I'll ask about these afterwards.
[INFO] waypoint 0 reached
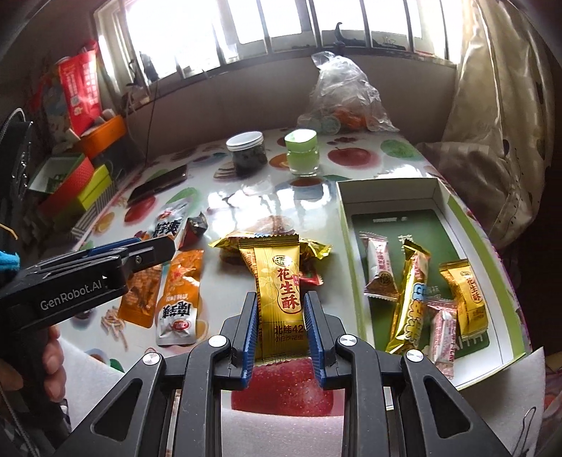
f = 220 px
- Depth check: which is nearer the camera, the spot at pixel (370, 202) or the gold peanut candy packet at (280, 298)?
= gold peanut candy packet at (280, 298)
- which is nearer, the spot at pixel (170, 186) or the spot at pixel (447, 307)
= spot at pixel (447, 307)
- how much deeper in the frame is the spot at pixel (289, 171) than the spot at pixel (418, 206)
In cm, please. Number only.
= 12.4
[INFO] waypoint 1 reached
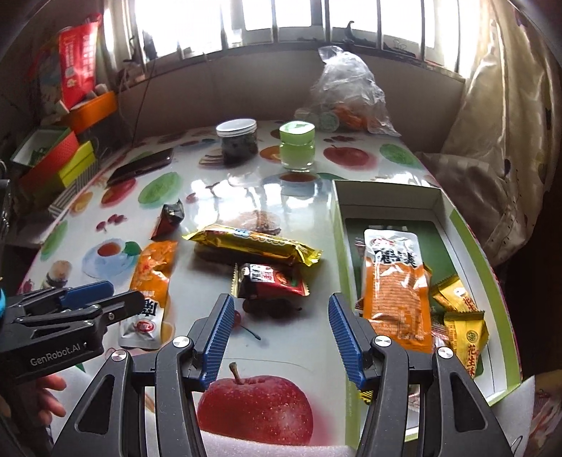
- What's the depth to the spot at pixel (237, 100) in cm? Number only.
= 53.9
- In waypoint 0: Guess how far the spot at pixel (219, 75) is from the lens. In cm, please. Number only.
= 51.4
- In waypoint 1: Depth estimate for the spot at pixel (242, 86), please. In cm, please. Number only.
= 51.3
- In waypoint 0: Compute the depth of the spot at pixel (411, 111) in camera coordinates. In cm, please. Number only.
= 51.8
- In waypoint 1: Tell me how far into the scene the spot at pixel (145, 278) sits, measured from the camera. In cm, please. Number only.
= 18.8
